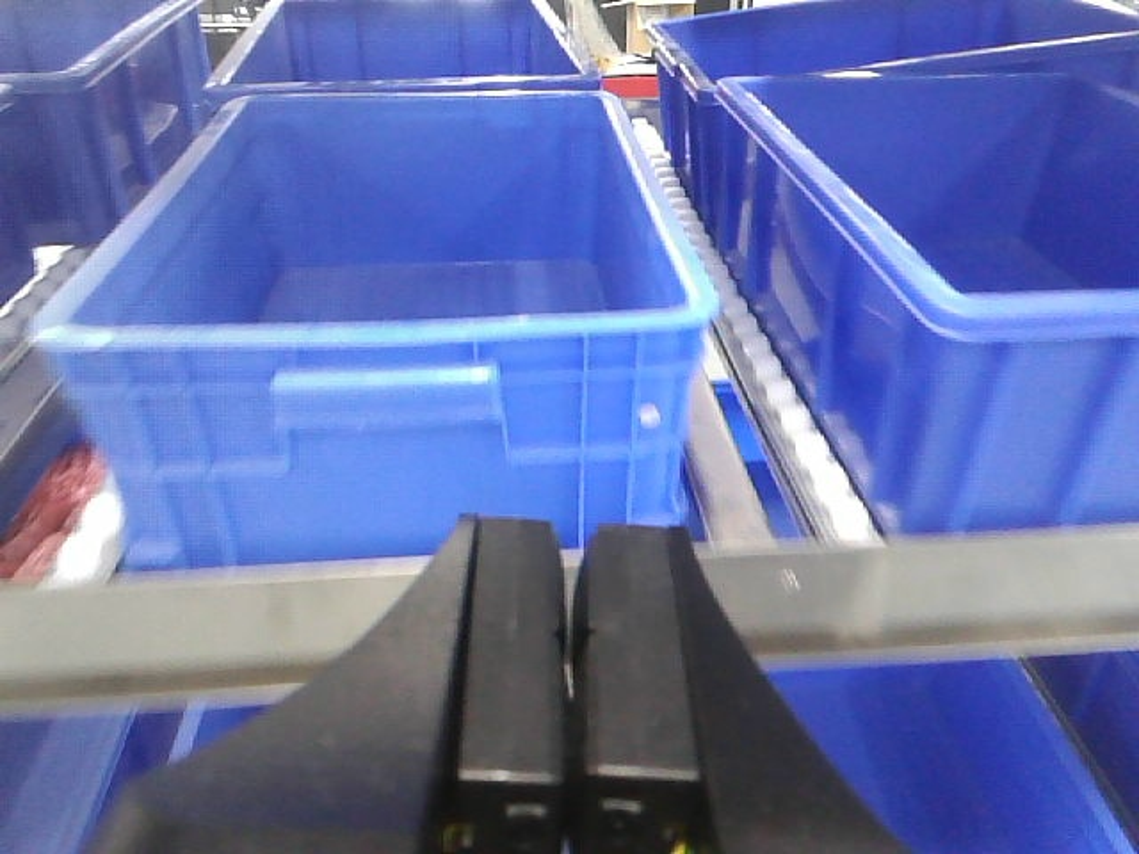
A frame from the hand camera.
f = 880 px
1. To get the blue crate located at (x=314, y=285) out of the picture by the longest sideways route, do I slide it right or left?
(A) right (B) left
A
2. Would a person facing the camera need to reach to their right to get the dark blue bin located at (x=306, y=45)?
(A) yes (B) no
A
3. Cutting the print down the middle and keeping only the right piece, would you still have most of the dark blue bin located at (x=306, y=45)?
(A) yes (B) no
B
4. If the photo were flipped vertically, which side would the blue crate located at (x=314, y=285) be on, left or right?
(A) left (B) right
A
